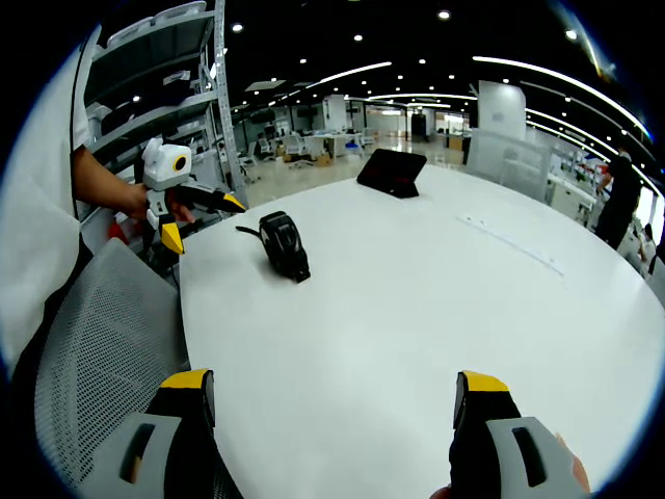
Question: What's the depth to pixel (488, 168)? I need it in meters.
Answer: around 0.87 m

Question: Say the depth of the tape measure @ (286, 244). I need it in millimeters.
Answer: around 308 mm

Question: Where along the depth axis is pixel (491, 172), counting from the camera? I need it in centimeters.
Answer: around 86 cm

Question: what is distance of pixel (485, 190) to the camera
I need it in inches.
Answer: around 24 in

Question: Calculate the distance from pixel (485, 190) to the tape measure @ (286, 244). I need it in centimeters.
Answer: around 70 cm

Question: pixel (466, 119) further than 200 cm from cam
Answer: yes

